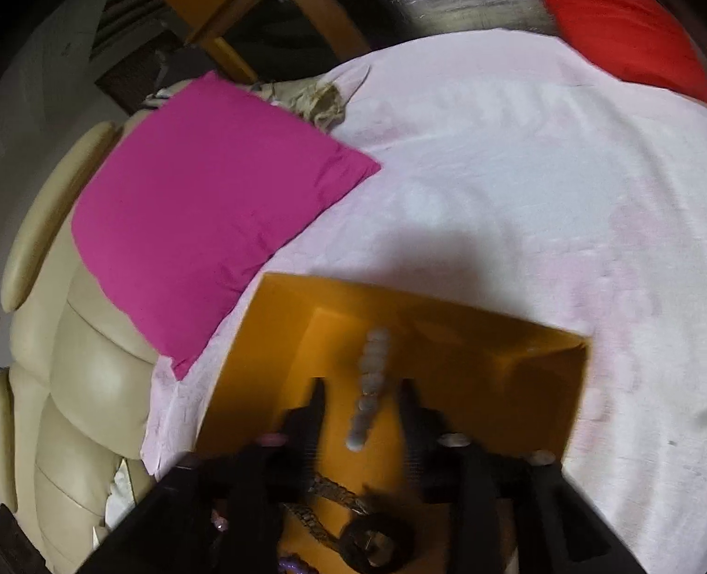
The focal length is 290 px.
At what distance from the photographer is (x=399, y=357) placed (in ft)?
0.575

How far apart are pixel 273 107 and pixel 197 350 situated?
0.346 meters

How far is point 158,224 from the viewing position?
0.282 meters

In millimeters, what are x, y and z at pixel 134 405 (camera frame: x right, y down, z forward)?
(-369, 187, 343)

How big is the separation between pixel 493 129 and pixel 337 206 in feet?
0.682

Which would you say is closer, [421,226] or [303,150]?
[421,226]

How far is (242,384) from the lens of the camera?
7.52 inches

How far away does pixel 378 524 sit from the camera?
4.56 inches

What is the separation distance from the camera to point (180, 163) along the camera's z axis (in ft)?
0.955

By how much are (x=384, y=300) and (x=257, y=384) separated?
123 millimetres

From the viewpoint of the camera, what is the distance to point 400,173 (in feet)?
0.979

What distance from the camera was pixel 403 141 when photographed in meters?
0.350

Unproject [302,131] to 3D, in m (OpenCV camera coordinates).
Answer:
(-0.066, -0.199, 0.324)

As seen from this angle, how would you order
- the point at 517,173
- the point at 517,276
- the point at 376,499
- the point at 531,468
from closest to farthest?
the point at 531,468
the point at 376,499
the point at 517,276
the point at 517,173

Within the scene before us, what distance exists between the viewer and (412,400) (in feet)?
0.319

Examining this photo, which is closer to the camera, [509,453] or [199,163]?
[509,453]

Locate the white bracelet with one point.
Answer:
(369, 388)

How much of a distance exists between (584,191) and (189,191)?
398 mm
